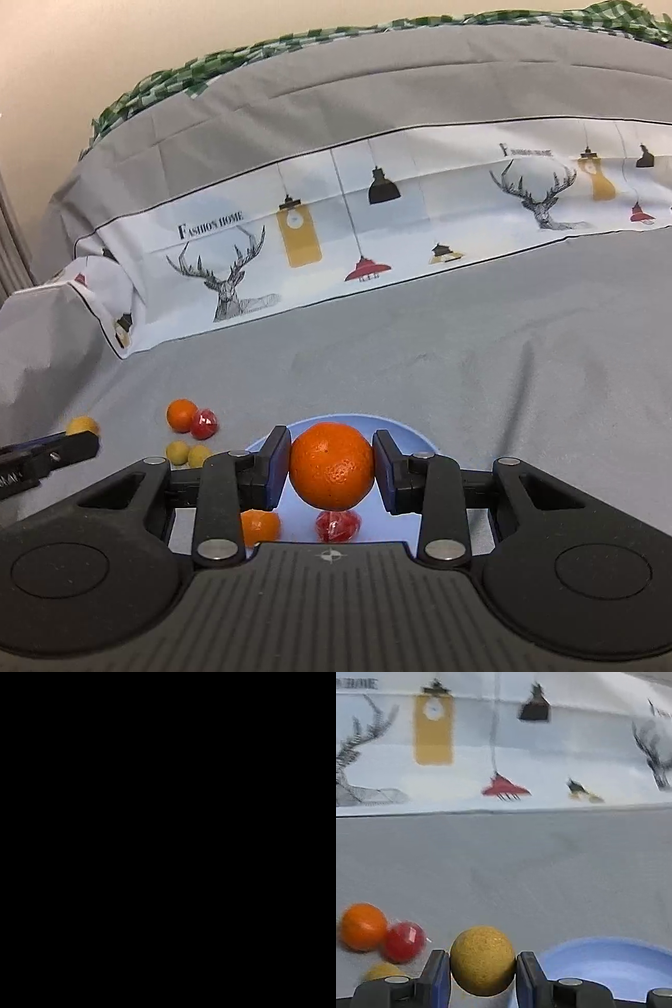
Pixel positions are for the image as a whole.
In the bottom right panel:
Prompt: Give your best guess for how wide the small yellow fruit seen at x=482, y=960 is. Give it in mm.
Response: 21 millimeters

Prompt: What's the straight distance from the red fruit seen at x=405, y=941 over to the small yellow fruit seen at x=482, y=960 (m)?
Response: 0.199 meters

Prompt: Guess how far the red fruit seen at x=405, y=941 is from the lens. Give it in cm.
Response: 32.5 centimeters

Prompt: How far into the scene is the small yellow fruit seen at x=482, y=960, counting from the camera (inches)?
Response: 5.4 inches

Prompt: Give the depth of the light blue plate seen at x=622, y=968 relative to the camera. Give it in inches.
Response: 13.7 inches

